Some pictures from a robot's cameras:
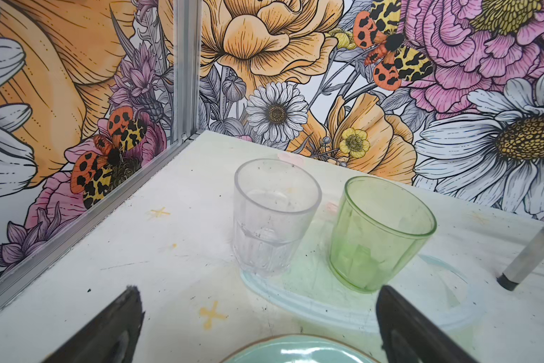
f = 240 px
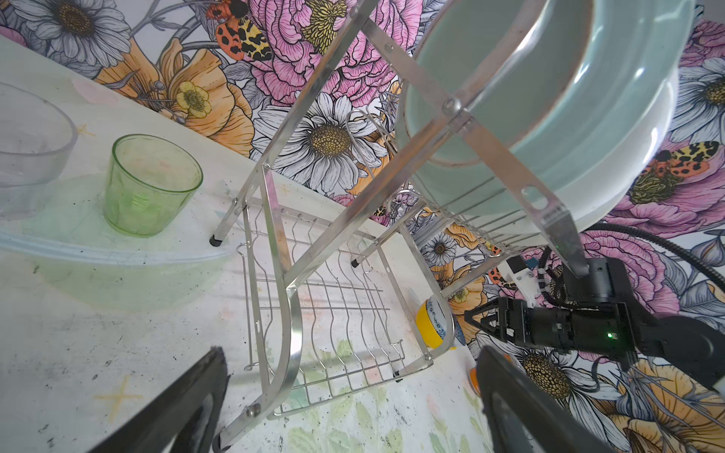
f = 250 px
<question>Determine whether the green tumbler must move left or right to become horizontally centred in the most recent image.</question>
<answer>right</answer>
